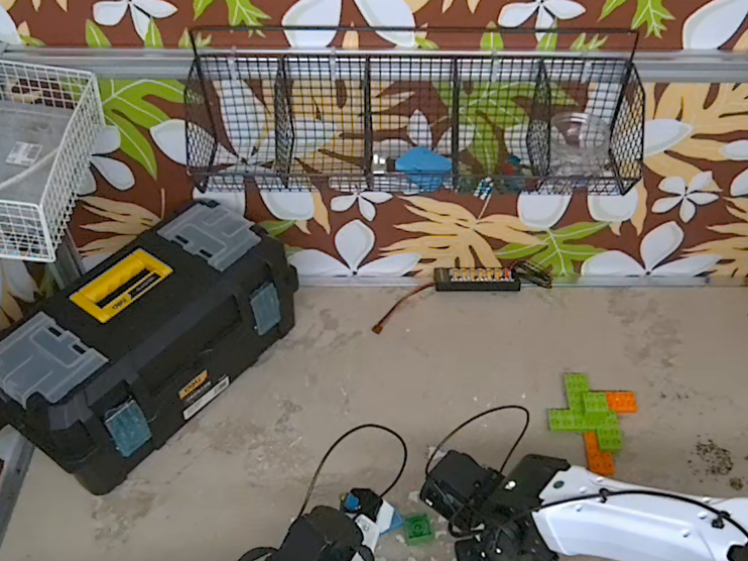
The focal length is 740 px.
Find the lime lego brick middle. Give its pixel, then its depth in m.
(569, 420), 1.045 m
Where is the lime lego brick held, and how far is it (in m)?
(588, 411), 1.033 m
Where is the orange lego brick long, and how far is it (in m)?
(596, 459), 1.015 m
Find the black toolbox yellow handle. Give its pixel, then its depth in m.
(112, 362), 0.901 m
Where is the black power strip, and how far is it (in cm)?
(447, 277), 122.8 cm
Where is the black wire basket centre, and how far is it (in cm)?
(336, 111), 99.4 cm
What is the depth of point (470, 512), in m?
0.710
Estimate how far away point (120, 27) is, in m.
0.926
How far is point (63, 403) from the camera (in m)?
0.861
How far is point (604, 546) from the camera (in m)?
0.583
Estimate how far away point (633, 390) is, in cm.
108.9
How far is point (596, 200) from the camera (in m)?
1.148
